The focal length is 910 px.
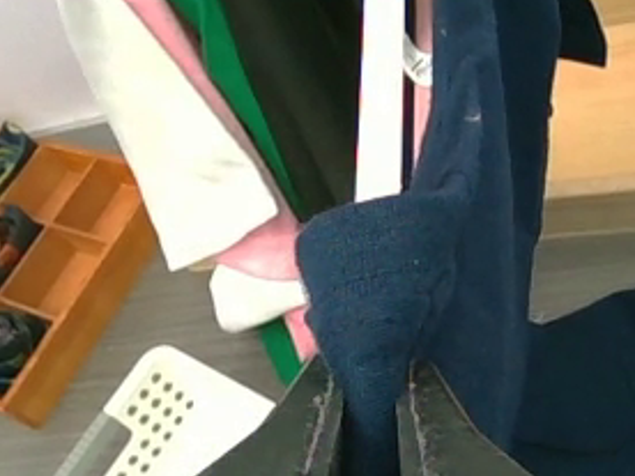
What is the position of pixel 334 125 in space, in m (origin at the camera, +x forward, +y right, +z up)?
(0.374, 0.008, 0.046)

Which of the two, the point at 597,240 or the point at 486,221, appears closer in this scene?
the point at 486,221

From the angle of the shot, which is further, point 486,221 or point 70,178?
point 70,178

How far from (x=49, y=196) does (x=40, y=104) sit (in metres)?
0.16

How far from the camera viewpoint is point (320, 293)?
12.7 cm

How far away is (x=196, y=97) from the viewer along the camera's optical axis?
390mm

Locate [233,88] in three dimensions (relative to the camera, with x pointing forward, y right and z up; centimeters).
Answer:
(38.8, -3.5, 6.3)

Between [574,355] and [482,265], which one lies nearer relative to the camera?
[482,265]

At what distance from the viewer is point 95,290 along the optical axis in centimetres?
82.1

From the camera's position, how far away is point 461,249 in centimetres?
14.0

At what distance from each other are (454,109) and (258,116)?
24.2 cm

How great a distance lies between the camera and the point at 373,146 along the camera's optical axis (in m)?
0.14

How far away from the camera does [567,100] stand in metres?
0.77

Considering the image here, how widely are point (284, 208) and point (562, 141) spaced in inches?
16.05

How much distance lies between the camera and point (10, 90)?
1.03 meters

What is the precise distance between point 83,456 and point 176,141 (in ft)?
1.12

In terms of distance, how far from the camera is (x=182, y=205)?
1.444 ft
